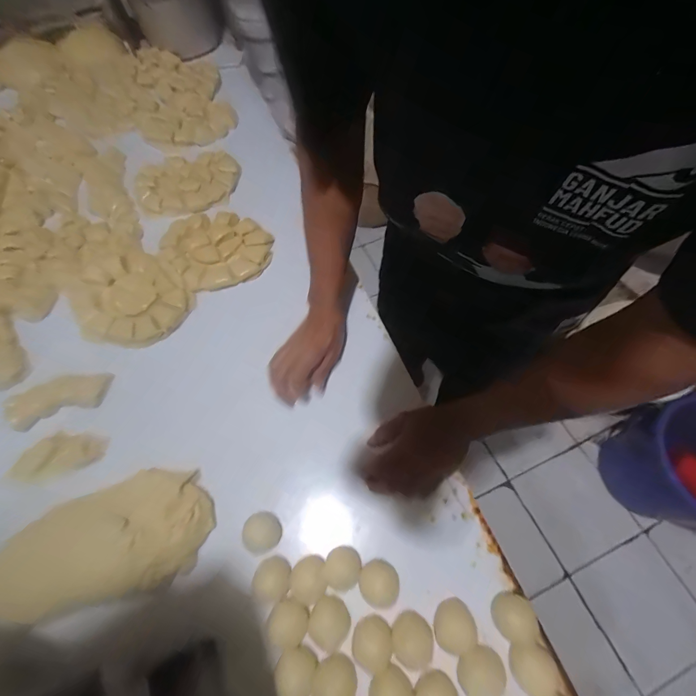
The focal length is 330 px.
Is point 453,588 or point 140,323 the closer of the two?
point 453,588

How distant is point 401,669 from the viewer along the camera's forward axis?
36.1 centimetres

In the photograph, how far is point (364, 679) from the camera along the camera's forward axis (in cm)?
35.4

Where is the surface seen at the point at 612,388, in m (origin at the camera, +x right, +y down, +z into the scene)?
(0.242, 0.037, 0.298)

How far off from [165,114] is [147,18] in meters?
0.363

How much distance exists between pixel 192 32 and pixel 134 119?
405 millimetres

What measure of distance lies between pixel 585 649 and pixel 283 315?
150.4 cm

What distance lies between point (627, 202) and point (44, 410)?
73.6 cm

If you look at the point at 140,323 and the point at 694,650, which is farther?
the point at 694,650

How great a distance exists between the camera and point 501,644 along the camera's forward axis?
0.361 metres

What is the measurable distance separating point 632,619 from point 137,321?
1588 mm

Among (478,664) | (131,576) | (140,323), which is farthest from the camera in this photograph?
(140,323)

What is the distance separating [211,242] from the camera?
2.094 feet

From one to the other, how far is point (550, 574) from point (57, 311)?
1513 millimetres

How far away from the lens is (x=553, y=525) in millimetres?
1129

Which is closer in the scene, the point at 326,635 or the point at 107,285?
the point at 326,635

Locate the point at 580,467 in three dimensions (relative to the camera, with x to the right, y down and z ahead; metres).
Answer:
(0.847, 0.435, 1.188)

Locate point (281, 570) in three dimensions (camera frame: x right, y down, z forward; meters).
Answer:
(-0.083, 0.275, 0.403)

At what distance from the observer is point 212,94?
0.890 metres

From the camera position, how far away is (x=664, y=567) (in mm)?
1078

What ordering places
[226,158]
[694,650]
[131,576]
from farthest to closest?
[694,650], [226,158], [131,576]

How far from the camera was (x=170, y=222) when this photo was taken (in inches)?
26.23

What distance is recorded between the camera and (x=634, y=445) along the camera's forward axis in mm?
1160
